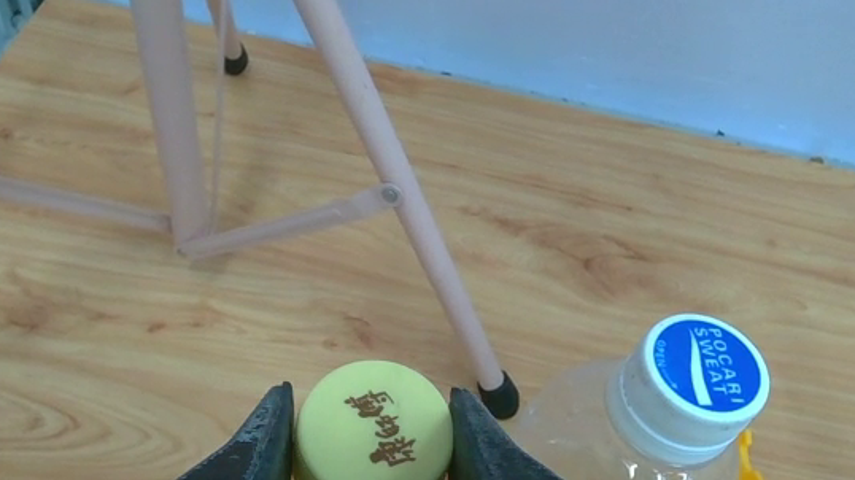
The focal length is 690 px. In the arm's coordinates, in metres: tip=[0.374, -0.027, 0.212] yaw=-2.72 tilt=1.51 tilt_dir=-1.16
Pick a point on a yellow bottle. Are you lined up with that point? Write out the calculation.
Yellow bottle: pixel (372, 421)
Going straight down, the gripper lands at: (376, 404)
Gap right in the image ~ -0.003 m
Gap up in the image ~ -0.014 m
Image right, in the arm's axes = (cos(yaw), sin(yaw)) = (cos(-2.72), sin(-2.72)) = (-0.912, -0.409)
Image up, in the arm's axes = (-sin(yaw), cos(yaw)) = (0.409, -0.912)
Move = gap right * image right + gap up * image up = -0.003 * (-0.912, -0.409) + (-0.014) * (0.409, -0.912) = (-0.003, 0.014) m
New position = tip + move = (0.374, -0.027) + (-0.003, 0.014) = (0.371, -0.013) m
Distance to move = sqrt((-0.003)**2 + 0.014**2) = 0.014 m
Lined up (within 0.02 m)? 0.014 < 0.02, so yes
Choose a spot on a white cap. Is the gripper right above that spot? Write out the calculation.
White cap: pixel (690, 382)
Going straight down, the gripper lands at: (376, 404)
Gap right in the image ~ 0.069 m
Gap up in the image ~ 0.005 m
Image right, in the arm's axes = (cos(yaw), sin(yaw)) = (cos(-2.72), sin(-2.72)) = (-0.912, -0.409)
Image up, in the arm's axes = (-sin(yaw), cos(yaw)) = (0.409, -0.912)
Move = gap right * image right + gap up * image up = 0.069 * (-0.912, -0.409) + 0.005 * (0.409, -0.912) = (-0.061, -0.033) m
New position = tip + move = (0.374, -0.027) + (-0.061, -0.033) = (0.313, -0.060) m
Distance to move = sqrt((-0.061)**2 + (-0.033)**2) = 0.069 m
Lined up (within 0.02 m)? 0.069 >= 0.02, so no
